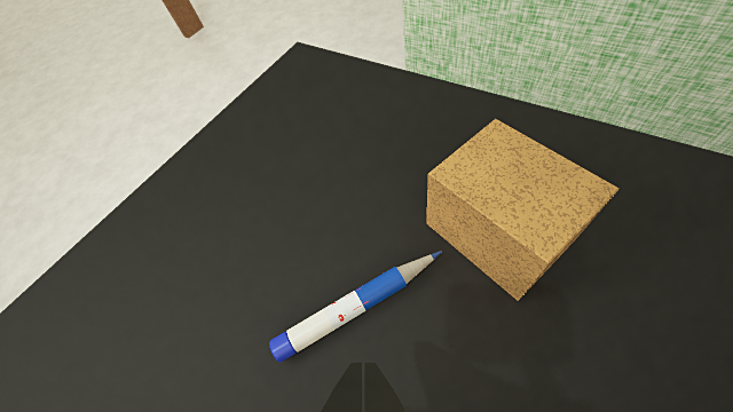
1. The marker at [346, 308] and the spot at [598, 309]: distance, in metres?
approx 0.155 m
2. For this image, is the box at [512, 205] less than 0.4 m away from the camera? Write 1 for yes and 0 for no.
1
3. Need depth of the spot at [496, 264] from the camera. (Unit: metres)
Roughly 0.205 m.
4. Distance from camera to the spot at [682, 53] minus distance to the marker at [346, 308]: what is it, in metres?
Just about 0.233 m.
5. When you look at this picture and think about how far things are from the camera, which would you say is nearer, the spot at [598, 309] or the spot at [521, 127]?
The spot at [598, 309] is nearer the lens.
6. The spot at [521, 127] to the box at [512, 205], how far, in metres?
About 0.140 m apart.
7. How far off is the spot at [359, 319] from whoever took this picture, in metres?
Its depth is about 0.221 m.
